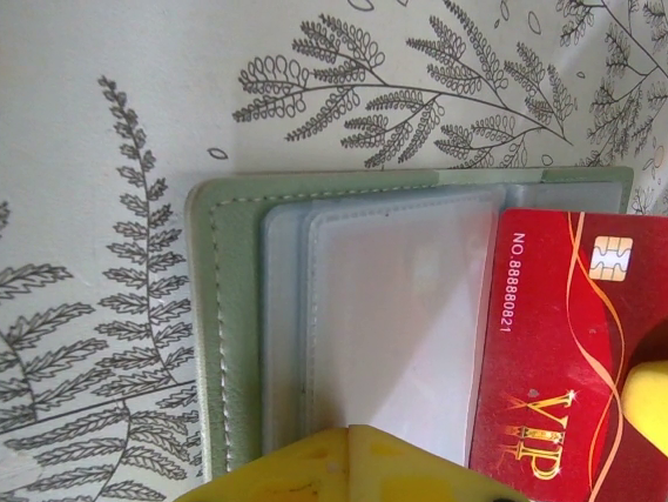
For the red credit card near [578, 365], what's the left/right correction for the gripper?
2.3 in to the right
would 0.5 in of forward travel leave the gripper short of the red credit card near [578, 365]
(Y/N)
Y
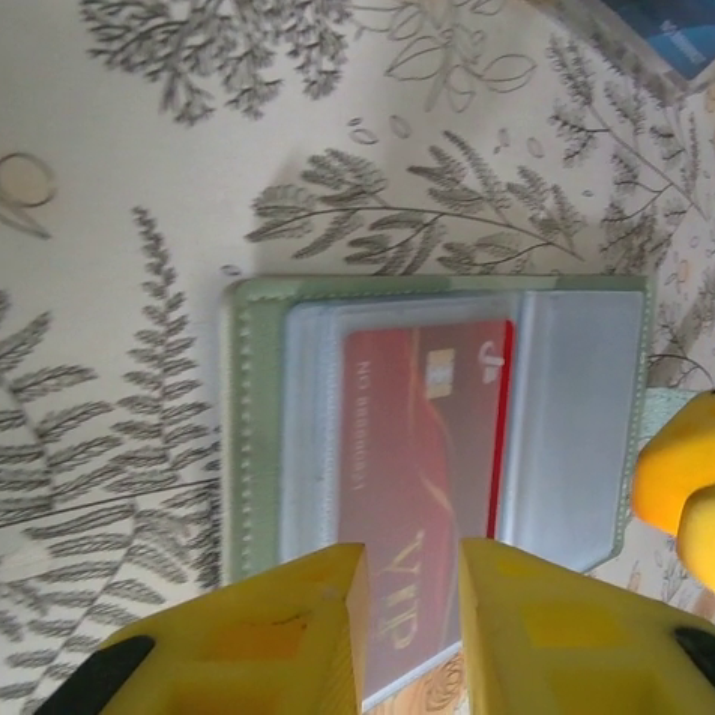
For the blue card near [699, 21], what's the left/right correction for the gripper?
3.2 in to the right
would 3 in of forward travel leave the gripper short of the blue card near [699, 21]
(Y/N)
Y
